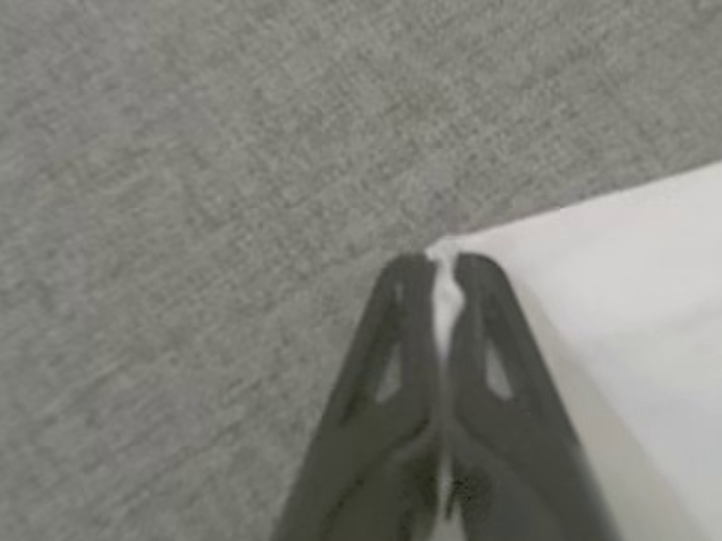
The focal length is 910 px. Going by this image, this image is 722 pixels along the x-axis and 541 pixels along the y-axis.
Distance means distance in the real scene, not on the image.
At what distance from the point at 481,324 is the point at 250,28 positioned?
0.049 metres

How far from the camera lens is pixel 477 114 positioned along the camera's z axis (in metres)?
0.107

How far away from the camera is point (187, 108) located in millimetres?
111

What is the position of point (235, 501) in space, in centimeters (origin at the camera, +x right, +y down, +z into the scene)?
(-1.3, 2.4, 10.1)

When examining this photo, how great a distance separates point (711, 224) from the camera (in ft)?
0.330

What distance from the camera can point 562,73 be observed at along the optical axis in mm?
107

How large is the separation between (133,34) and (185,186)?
0.022 metres

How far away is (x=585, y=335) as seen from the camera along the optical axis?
0.099m

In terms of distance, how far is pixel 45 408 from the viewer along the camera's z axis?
0.104m

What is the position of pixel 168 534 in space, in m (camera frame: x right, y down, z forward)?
(-0.020, 0.028, 0.100)

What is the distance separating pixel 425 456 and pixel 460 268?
2.5 cm

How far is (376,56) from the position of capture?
0.361ft

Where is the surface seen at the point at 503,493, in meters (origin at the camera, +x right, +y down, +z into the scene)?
(0.012, 0.018, 0.074)

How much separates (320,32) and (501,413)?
5.5 centimetres

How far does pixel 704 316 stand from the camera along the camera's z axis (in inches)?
3.86

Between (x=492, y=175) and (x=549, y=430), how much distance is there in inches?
1.44

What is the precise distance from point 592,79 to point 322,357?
0.151 feet

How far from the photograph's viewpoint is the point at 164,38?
11.4 centimetres
